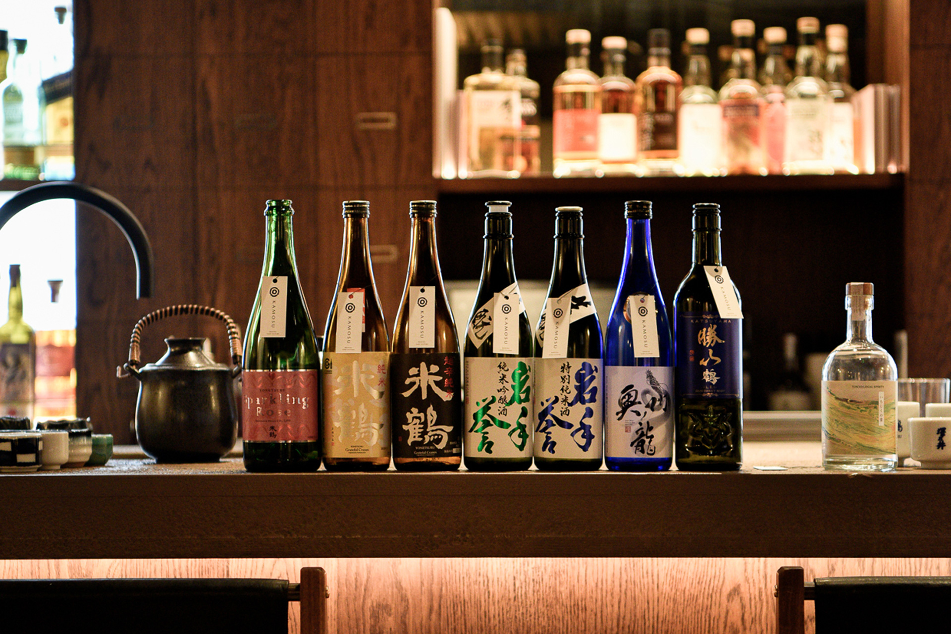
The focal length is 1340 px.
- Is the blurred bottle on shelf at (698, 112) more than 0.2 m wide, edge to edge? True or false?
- False.
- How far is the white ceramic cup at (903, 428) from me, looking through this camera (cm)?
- It's 155.0 cm away.
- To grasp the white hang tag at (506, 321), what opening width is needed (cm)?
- About 2.8 cm.
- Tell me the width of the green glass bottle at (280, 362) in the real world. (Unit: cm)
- Something like 8.3 cm.
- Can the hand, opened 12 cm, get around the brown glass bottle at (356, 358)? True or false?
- True.
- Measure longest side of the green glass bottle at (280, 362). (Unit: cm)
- Roughly 29.4 cm at its longest.
